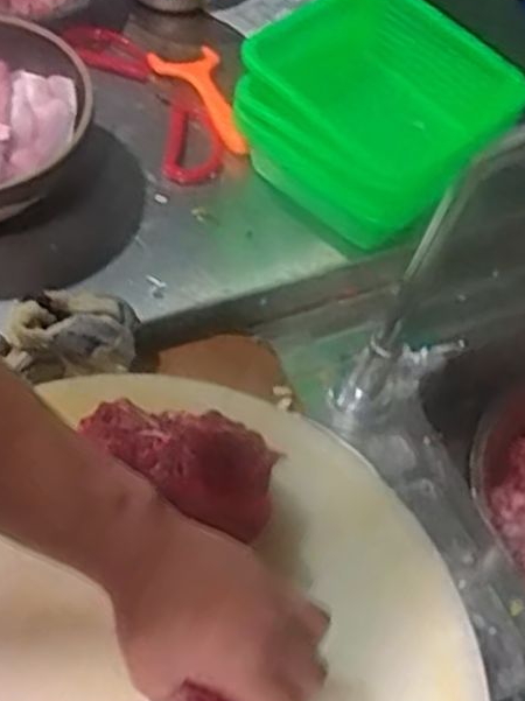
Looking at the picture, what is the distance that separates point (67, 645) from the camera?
1.690 feet

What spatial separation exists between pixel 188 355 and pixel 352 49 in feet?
1.01

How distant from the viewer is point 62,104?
2.438 ft

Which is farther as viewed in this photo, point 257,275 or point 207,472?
point 257,275

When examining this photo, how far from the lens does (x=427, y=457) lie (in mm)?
725

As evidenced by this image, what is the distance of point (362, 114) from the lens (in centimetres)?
80.4

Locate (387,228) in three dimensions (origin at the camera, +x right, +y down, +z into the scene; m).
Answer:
(0.094, -0.093, 0.710)

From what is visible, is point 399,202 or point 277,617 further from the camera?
point 399,202

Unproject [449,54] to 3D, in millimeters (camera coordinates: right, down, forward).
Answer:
(153, -246, 788)

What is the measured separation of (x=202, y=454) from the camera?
54.8 cm

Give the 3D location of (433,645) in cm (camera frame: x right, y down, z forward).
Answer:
(10.3, 18.0, 55.1)

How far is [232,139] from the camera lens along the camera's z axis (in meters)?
0.82

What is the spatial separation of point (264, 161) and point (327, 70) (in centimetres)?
9.9

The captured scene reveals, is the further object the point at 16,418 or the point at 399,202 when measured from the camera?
the point at 399,202

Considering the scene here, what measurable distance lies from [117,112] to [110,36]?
3.70 inches

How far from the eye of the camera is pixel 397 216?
2.297ft

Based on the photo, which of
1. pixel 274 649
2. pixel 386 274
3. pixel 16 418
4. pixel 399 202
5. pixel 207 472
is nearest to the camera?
pixel 16 418

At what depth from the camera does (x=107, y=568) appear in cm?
42.1

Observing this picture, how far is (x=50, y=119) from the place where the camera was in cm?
73.6

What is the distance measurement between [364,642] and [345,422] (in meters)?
0.22

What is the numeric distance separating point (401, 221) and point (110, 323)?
0.766ft

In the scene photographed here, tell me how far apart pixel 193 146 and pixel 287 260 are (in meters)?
0.15

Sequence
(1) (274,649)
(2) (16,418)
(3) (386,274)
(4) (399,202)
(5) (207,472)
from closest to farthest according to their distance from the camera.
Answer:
(2) (16,418)
(1) (274,649)
(5) (207,472)
(4) (399,202)
(3) (386,274)
